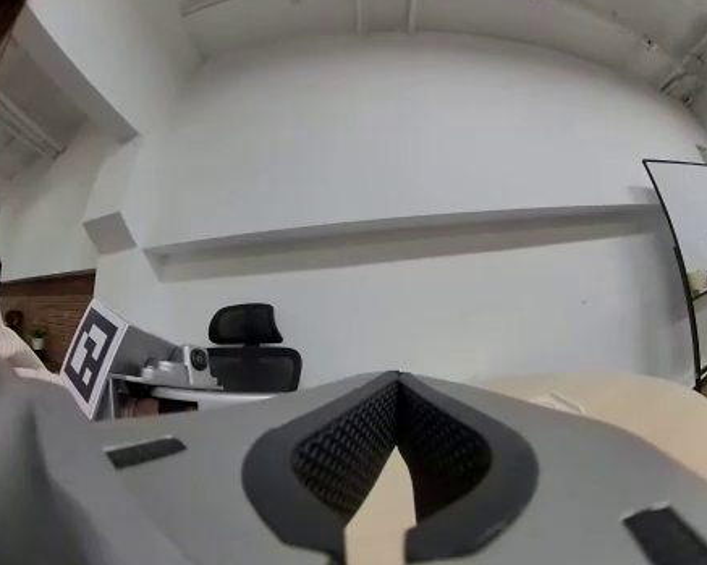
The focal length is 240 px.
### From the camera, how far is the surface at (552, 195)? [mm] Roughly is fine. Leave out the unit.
914

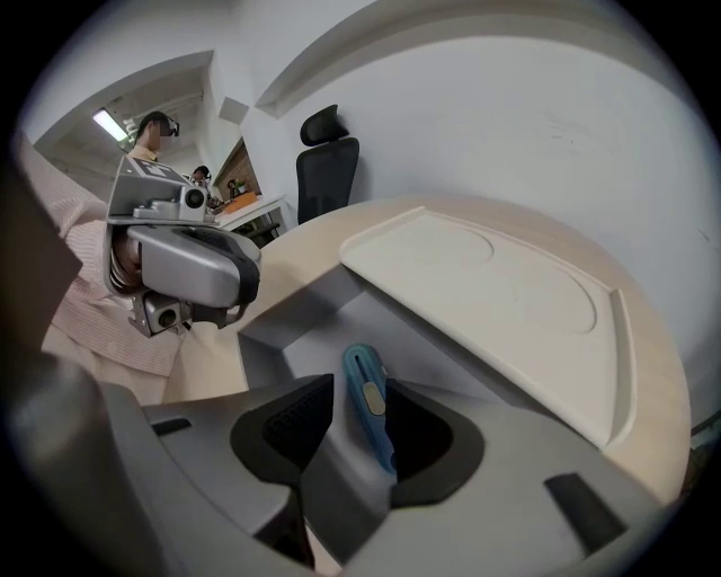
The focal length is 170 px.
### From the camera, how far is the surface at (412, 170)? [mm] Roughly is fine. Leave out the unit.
638

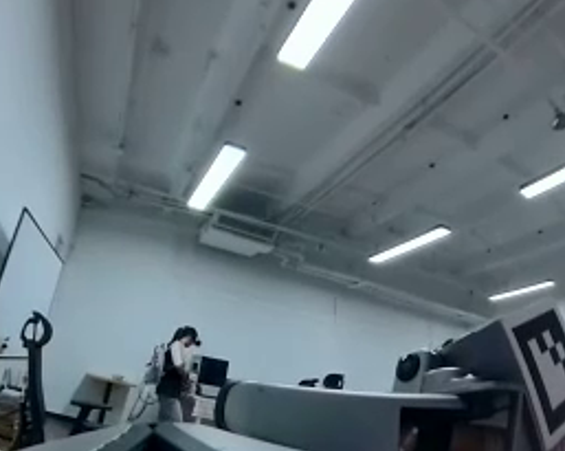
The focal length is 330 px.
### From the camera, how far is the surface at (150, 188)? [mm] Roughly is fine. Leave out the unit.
3897

